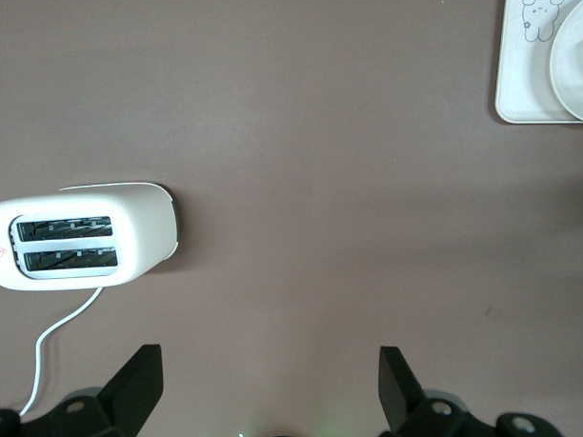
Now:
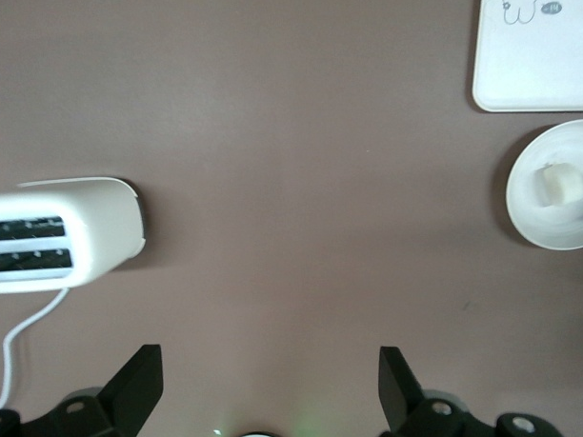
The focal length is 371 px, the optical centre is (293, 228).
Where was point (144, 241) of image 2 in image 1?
[177, 244]
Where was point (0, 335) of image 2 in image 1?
[35, 335]
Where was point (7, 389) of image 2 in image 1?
[35, 392]
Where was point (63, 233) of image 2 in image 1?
[109, 233]
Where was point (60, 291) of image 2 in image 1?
[95, 291]
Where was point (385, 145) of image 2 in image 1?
[411, 154]
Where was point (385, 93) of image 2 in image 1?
[411, 105]
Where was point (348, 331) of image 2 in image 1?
[372, 335]
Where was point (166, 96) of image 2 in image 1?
[203, 106]
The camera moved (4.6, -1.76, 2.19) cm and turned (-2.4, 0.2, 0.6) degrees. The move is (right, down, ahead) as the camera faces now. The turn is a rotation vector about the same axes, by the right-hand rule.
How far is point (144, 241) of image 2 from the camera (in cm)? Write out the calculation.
In image 1: (177, 244)
Lens distortion: small
With the camera's turn undone = (177, 244) rotated by (2.4, -0.2, -0.6) degrees = (176, 230)
Disparity in x = 176 − 144 = 32 px
Pixels from centre = 176 − 293 = -117 px
Depth = (focal length × move right − pixels from centre × move ahead) / disparity = (371 × 4.6 − (-117) × 2.19) / 32 = (1706.6 − (-256.23)) / 32 = 1962.83 / 32 = 61.3 cm
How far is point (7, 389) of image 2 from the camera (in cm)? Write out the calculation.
In image 1: (35, 392)
Lens distortion: small
With the camera's turn undone = (35, 392) rotated by (2.4, -0.2, -0.6) degrees = (39, 377)
Disparity in x = 39 − 7 = 32 px
Pixels from centre = 39 − 293 = -254 px
Depth = (focal length × move right − pixels from centre × move ahead) / disparity = (371 × 4.6 − (-254) × 2.19) / 32 = (1706.6 − (-556.26)) / 32 = 2262.86 / 32 = 70.7 cm
